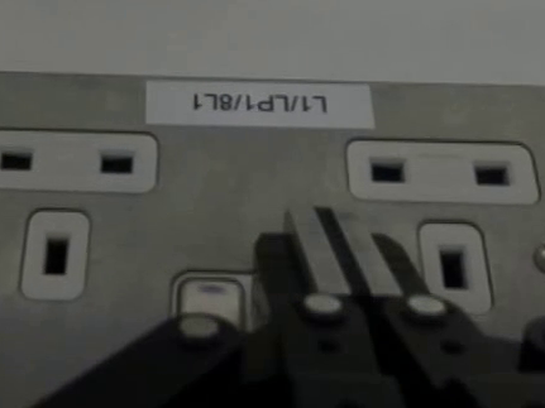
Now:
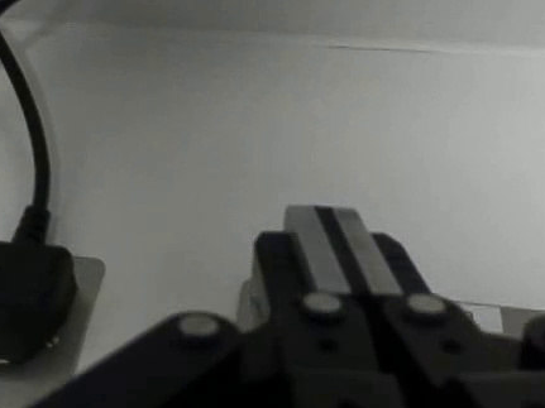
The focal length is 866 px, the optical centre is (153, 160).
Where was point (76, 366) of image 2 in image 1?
out of view
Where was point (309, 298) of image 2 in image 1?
on the gripper
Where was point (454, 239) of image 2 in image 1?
out of view
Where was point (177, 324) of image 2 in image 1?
on the gripper
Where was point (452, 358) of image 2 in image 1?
on the gripper
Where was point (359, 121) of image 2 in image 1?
out of view
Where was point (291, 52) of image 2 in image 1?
out of view
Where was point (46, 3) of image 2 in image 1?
out of view
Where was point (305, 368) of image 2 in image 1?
on the gripper
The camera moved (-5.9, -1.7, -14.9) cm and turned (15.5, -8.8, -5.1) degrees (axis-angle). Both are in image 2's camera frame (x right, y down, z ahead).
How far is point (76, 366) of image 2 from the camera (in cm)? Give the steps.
In image 1: out of view, so can't triangulate
Depth by eye ≈ 33.7 cm
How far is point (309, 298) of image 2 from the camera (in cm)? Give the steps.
In image 1: it moves with the camera, so can't triangulate
Depth by eye ≈ 12.6 cm
